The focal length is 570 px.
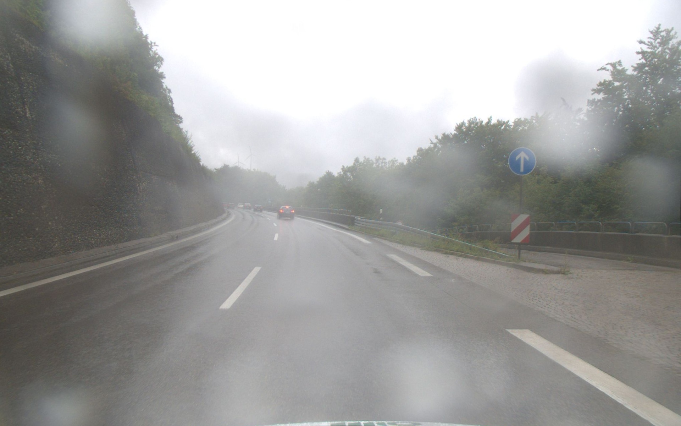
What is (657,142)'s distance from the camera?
24764mm

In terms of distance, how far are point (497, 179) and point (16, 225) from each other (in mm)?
12479

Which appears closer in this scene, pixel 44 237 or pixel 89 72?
pixel 44 237

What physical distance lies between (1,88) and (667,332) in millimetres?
15751

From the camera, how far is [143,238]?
2375 cm

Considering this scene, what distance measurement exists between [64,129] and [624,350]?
17.8m

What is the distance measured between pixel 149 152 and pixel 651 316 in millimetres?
26188

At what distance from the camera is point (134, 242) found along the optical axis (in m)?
21.6

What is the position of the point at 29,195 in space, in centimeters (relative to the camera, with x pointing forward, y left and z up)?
(1463, 808, 35)

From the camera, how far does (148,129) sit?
30729 mm

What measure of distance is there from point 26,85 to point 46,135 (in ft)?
4.63

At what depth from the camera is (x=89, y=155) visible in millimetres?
19965

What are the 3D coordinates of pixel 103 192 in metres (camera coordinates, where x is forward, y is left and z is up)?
(20.26, 8.60, 0.56)

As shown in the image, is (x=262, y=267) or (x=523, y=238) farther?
(x=523, y=238)

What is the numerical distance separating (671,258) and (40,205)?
18613mm

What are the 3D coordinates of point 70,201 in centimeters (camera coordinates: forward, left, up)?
(1704, 821, 21)

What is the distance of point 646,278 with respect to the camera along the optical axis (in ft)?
43.4

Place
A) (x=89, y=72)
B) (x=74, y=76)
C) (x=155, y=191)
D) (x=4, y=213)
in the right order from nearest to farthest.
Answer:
1. (x=4, y=213)
2. (x=74, y=76)
3. (x=89, y=72)
4. (x=155, y=191)

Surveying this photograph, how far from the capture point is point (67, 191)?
1714 cm

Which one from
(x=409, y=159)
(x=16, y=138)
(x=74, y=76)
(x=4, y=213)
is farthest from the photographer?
(x=409, y=159)

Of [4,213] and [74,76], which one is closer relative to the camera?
[4,213]

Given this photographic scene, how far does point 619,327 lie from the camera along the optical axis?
7504mm

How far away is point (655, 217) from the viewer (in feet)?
85.5
